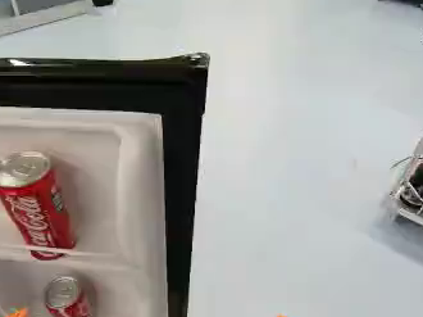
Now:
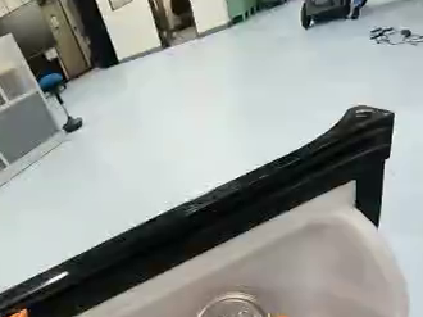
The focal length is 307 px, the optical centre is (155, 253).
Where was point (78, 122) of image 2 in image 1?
out of view
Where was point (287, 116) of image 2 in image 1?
[306, 79]
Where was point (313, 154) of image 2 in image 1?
moved
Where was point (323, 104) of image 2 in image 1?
[342, 82]
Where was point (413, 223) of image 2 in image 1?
[339, 210]
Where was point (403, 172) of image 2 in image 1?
[362, 168]
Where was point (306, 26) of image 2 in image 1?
out of view
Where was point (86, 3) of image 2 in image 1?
out of view
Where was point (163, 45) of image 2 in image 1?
out of view
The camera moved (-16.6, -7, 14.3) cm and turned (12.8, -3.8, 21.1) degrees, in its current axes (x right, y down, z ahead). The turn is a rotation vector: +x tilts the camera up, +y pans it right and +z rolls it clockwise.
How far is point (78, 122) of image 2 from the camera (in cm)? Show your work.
In image 1: out of view, so can't triangulate
Estimated depth: about 422.7 cm
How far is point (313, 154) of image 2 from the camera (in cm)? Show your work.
In image 1: it moved, so can't triangulate
Estimated depth: about 20.6 cm
